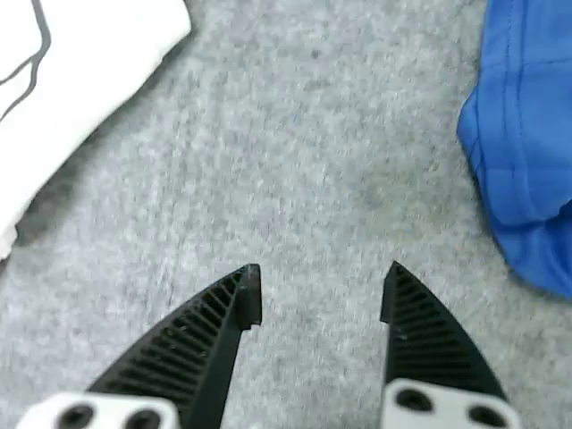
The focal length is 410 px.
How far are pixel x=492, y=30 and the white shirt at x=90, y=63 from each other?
approximately 172 mm
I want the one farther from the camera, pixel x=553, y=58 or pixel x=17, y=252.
pixel x=17, y=252
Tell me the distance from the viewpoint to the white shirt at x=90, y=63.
approximately 172 mm
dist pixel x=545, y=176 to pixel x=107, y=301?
approximately 207 mm
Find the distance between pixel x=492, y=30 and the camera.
approximately 176 mm
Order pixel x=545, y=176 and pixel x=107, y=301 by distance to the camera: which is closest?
pixel x=545, y=176
